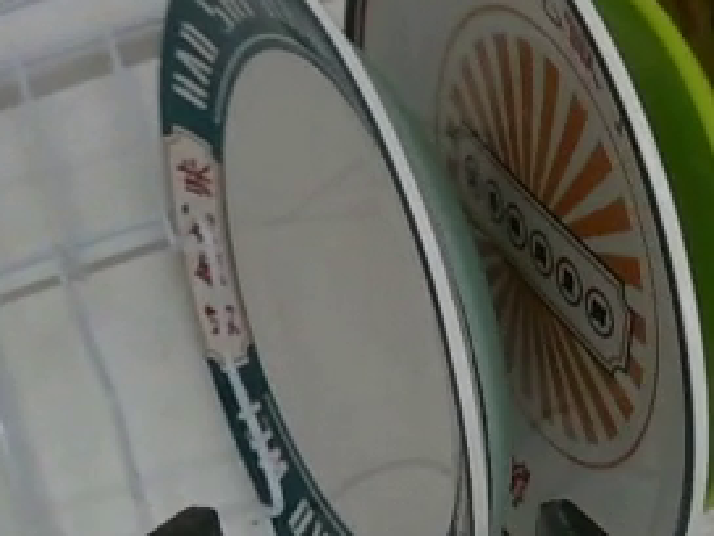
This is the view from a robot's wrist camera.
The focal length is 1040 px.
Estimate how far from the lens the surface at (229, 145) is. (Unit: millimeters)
294 millimeters
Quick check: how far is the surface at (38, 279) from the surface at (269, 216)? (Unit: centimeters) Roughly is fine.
11 centimeters
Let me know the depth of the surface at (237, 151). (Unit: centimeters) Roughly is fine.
29 centimeters
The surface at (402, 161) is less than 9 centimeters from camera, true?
No
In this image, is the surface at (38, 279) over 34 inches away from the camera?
No
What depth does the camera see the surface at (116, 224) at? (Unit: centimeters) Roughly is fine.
36 centimeters
